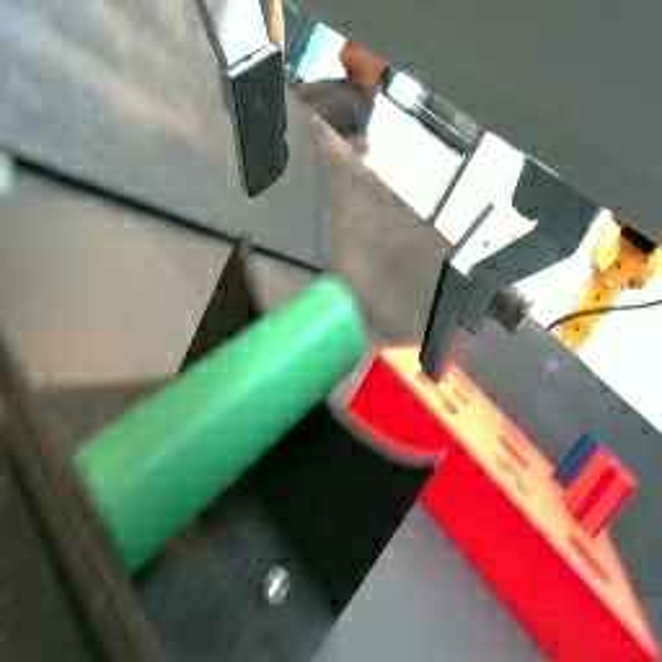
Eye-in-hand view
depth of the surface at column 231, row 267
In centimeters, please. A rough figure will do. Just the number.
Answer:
20
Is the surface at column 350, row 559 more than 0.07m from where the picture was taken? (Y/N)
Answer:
Y
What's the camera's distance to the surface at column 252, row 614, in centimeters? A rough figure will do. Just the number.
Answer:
14
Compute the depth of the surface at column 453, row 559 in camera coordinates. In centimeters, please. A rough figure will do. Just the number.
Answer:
28
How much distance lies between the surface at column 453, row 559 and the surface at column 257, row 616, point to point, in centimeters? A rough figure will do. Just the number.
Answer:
18
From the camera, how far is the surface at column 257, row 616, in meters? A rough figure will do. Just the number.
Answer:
0.14
